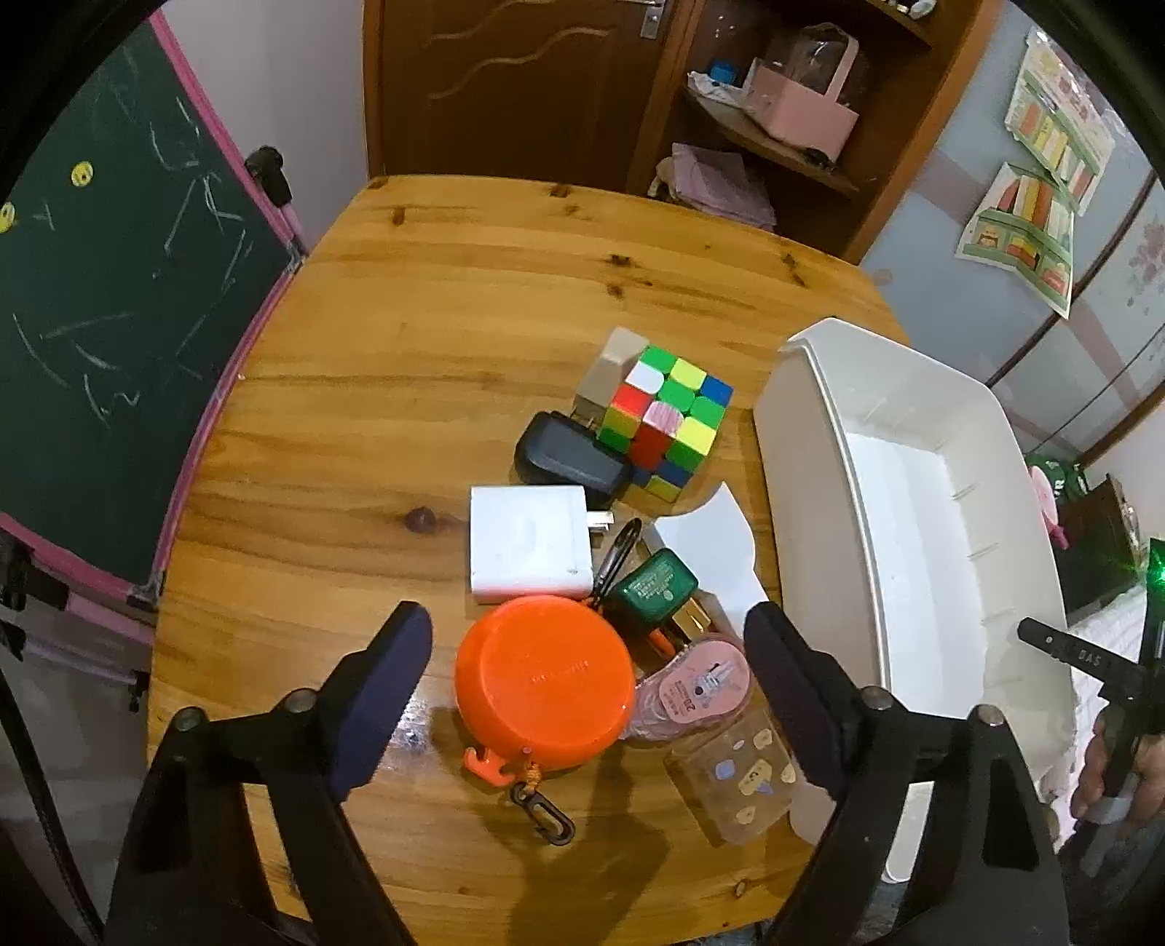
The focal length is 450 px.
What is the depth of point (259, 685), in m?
0.166
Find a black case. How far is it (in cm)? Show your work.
Location: (569, 458)
Edges: (520, 435), (620, 493)
Size in pixels = sqrt((620 - 520)^2 + (493 - 435)^2) = 116 px
Real size ≈ 6.0 cm
Distance = focal length * real size / size in pixels = 450 * 6.0 / 116 = 23.3 cm
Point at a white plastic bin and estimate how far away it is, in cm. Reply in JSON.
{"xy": [823, 407], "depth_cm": 20.4}
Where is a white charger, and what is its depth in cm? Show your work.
Location: (527, 543)
Edges: (467, 545), (590, 545)
Size in pixels = 590 - 467 = 123 px
Real size ≈ 5.5 cm
Distance = focal length * real size / size in pixels = 450 * 5.5 / 123 = 20.1 cm
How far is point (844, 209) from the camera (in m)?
0.658
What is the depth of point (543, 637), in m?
0.170
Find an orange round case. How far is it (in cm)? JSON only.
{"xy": [542, 680], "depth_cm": 15.9}
